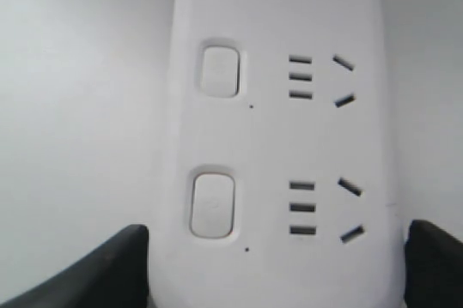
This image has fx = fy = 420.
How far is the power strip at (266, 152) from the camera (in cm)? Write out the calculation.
Physical span ≈ 6.8 cm
Edge pixels: (163, 152), (391, 152)
Span in the image = 391 − 163 = 228 px
Distance from the camera = focal length × physical span / span in the image = 420 × 6.8 / 228 = 12.5 cm
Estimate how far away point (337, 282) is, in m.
0.114
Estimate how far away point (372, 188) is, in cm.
12.5
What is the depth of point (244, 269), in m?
0.111
